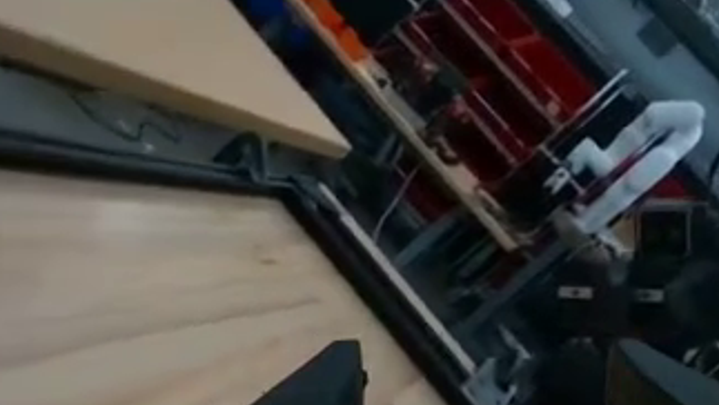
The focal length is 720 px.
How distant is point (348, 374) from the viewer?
90mm

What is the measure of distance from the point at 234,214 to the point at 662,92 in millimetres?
4197

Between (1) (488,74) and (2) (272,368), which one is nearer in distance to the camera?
(2) (272,368)

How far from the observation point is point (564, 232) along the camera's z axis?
2636 millimetres

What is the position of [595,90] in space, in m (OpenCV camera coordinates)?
(1.303, -0.620, 3.910)

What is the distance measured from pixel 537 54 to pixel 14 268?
150.81 inches

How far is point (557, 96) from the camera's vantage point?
12.650ft

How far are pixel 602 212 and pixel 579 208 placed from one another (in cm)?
9.3

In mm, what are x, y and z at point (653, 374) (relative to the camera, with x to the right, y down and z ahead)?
(37, 22, 86)

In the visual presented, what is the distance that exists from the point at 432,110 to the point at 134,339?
9.181 ft

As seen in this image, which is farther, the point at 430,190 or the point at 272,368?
the point at 430,190

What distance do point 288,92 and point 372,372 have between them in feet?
1.686

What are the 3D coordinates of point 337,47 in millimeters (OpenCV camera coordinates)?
(-82, -621, 2980)

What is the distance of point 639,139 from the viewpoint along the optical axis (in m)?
2.687

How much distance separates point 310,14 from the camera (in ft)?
9.896

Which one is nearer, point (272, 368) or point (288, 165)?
point (272, 368)

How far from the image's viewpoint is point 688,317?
544mm

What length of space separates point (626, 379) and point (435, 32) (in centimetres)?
410.9

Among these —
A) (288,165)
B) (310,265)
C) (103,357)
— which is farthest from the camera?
(288,165)

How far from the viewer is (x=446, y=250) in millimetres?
3439

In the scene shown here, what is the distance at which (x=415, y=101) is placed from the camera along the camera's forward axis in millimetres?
3182

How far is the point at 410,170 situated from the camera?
3.551 meters

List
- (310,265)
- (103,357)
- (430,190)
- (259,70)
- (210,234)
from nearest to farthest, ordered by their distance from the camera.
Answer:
(103,357) → (210,234) → (310,265) → (259,70) → (430,190)
